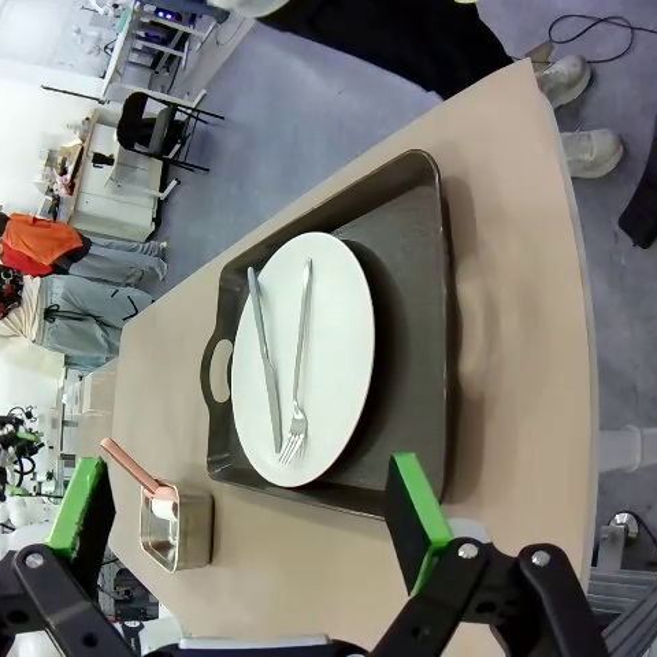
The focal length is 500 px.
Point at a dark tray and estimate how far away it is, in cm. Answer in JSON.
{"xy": [389, 218], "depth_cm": 43.7}
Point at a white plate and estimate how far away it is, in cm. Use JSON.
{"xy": [341, 338], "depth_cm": 44.8}
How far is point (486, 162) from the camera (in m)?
0.344
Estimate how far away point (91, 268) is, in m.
4.129
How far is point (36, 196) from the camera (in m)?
4.623
